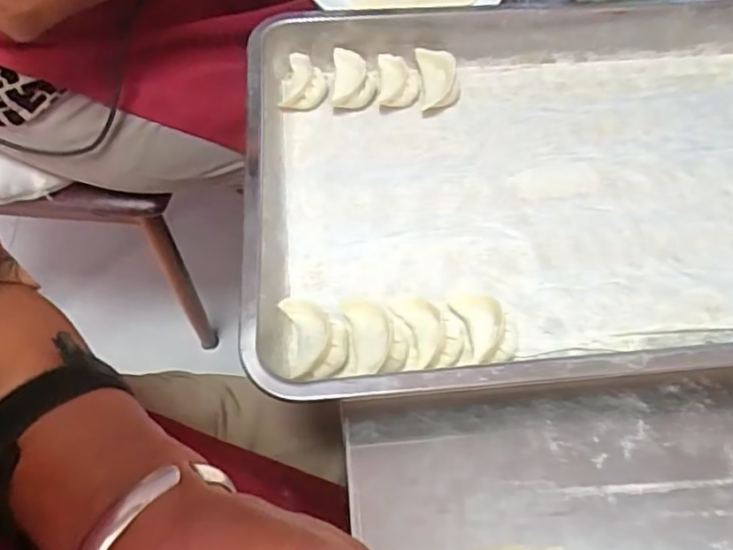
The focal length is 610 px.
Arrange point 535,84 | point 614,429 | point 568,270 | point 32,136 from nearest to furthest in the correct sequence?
1. point 614,429
2. point 568,270
3. point 535,84
4. point 32,136

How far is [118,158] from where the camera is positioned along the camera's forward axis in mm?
655

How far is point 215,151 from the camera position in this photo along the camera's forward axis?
2.147 feet

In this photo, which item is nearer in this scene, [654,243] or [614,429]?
[614,429]

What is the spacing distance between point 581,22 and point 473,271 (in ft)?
1.028

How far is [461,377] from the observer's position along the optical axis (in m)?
0.349

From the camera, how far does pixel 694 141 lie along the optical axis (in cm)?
52.8

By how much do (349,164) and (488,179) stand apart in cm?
11.2

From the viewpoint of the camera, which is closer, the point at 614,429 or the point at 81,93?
the point at 614,429

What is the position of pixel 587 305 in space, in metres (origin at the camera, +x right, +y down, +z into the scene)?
(0.155, 0.021, 0.431)

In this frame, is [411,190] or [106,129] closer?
[411,190]

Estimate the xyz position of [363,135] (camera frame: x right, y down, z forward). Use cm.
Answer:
(-0.2, -11.7, 51.3)

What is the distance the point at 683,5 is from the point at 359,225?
1.371 feet

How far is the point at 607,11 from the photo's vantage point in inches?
23.57

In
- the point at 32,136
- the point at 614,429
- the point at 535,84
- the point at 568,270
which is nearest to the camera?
the point at 614,429

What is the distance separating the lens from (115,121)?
621 millimetres

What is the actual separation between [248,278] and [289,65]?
0.237 m

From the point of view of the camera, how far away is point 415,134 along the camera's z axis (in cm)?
51.8

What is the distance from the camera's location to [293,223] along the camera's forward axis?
17.99 inches

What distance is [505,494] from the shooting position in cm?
36.0

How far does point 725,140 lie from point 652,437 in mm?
295

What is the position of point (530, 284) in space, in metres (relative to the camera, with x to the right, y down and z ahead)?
(0.117, 0.007, 0.437)

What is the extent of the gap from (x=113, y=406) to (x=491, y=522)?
22.9 cm
